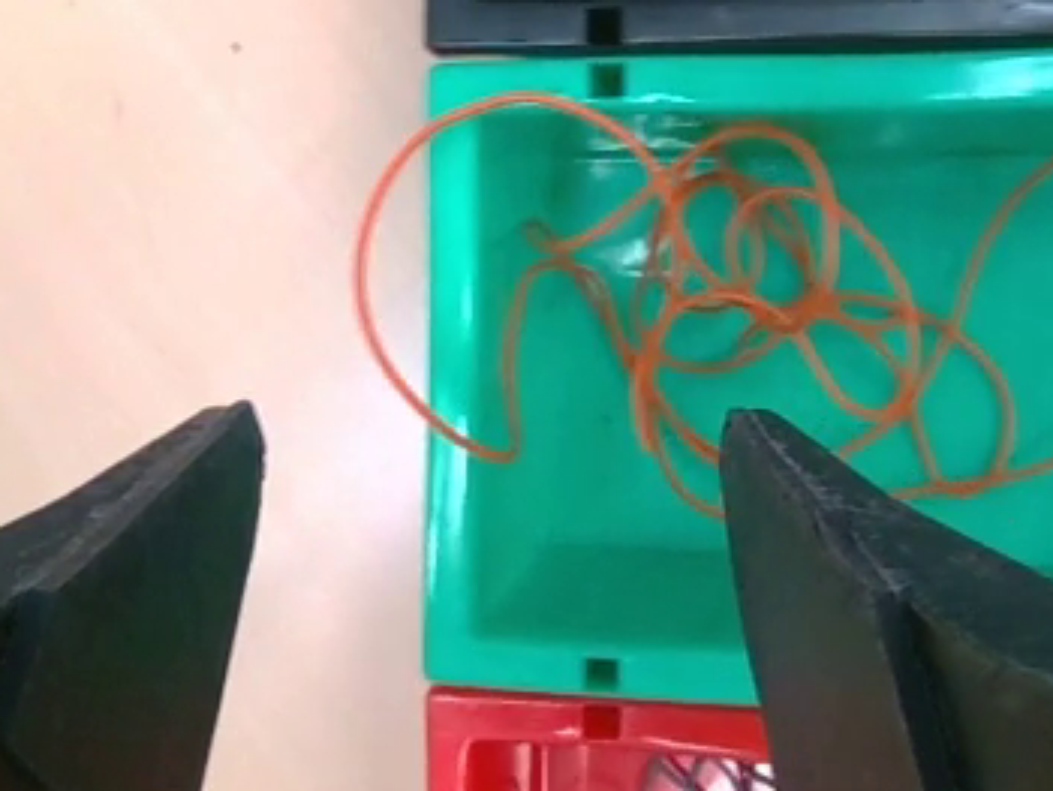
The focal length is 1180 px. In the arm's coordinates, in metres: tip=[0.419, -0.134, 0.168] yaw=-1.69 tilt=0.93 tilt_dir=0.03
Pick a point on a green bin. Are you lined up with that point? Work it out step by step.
Green bin: at (470, 581)
Spot straight below the gripper: (631, 379)
Offset right in the image ~ -0.025 m
Offset up in the image ~ -0.038 m
Image right, in the arm's axes = (cos(yaw), sin(yaw)) = (cos(-1.69), sin(-1.69)) = (-0.119, -0.993)
Image up, in the arm's axes = (-sin(yaw), cos(yaw)) = (0.993, -0.119)
Move = offset right * image right + offset up * image up = -0.025 * (-0.119, -0.993) + (-0.038) * (0.993, -0.119) = (-0.035, 0.029) m
Target = tip + move = (0.419, -0.134) + (-0.035, 0.029) = (0.384, -0.105) m
Length of the move = sqrt((-0.035)**2 + 0.029**2) = 0.045 m
Lined up (within 0.02 m)? 0.045 >= 0.02, so no
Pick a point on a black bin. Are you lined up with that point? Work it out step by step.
Black bin: at (828, 16)
Spot straight below the gripper: (631, 379)
Offset right in the image ~ 0.046 m
Offset up in the image ~ 0.069 m
Image right, in the arm's axes = (cos(yaw), sin(yaw)) = (cos(-1.69), sin(-1.69)) = (-0.119, -0.993)
Image up, in the arm's axes = (-sin(yaw), cos(yaw)) = (0.993, -0.119)
Move = offset right * image right + offset up * image up = 0.046 * (-0.119, -0.993) + 0.069 * (0.993, -0.119) = (0.063, -0.054) m
Target = tip + move = (0.419, -0.134) + (0.063, -0.054) = (0.482, -0.188) m
Length of the move = sqrt(0.063**2 + (-0.054)**2) = 0.083 m
Lined up (within 0.02 m)? 0.083 >= 0.02, so no
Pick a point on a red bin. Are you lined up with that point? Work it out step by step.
Red bin: at (470, 720)
Spot straight below the gripper: (631, 379)
Offset right in the image ~ -0.025 m
Offset up in the image ~ -0.065 m
Image right, in the arm's axes = (cos(yaw), sin(yaw)) = (cos(-1.69), sin(-1.69)) = (-0.119, -0.993)
Image up, in the arm's axes = (-sin(yaw), cos(yaw)) = (0.993, -0.119)
Move = offset right * image right + offset up * image up = -0.025 * (-0.119, -0.993) + (-0.065) * (0.993, -0.119) = (-0.062, 0.033) m
Target = tip + move = (0.419, -0.134) + (-0.062, 0.033) = (0.357, -0.101) m
Length of the move = sqrt((-0.062)**2 + 0.033**2) = 0.070 m
Lined up (within 0.02 m)? 0.070 >= 0.02, so no
